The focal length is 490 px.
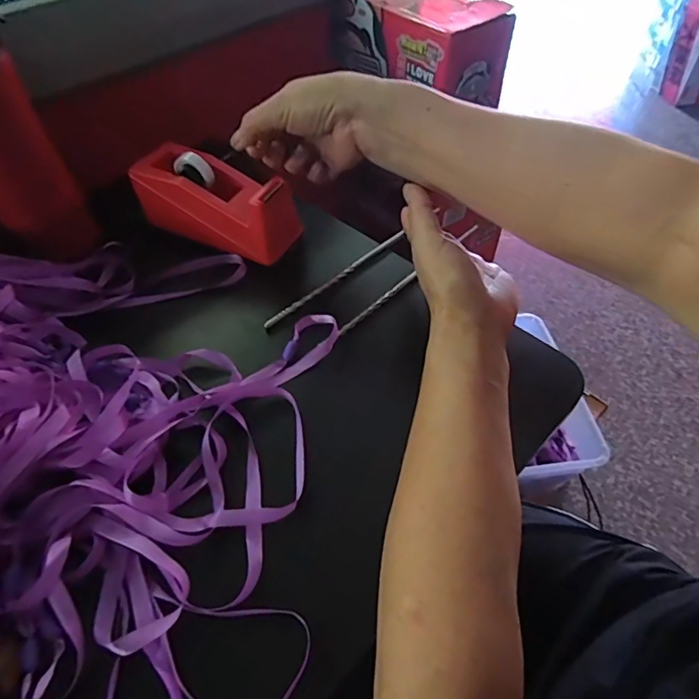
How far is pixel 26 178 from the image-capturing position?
41.9cm

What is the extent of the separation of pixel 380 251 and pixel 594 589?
380 millimetres

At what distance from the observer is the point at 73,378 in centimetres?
34.9

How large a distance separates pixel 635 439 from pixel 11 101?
1.32 m

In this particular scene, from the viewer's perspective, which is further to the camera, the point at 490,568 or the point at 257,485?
the point at 257,485

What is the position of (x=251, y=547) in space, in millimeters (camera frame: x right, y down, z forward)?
(-58, 117, 289)

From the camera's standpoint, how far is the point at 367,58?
0.63 meters

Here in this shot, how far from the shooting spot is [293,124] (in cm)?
36.8

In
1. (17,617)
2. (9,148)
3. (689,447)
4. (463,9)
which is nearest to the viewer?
(17,617)

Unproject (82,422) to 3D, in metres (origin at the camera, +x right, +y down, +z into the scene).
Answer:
(-0.180, 0.049, 0.328)

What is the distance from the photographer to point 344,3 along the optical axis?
616 mm

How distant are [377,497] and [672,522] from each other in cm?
104.2

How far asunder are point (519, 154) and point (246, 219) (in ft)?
0.75

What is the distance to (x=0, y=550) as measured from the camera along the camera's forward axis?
27.8 cm

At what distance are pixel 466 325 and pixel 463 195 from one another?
103 millimetres

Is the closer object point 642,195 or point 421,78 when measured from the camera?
point 642,195

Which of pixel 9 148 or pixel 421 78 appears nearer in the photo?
pixel 9 148

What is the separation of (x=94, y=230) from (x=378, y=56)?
1.310 ft

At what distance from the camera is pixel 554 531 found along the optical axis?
20.44 inches

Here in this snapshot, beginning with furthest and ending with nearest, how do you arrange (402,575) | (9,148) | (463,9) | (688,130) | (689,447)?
(688,130) > (689,447) > (463,9) > (9,148) > (402,575)

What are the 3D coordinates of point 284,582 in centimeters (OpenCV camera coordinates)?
(-3.7, 13.5, 28.3)

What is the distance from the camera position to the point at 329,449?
1.111 feet

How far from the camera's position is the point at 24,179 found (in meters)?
0.42
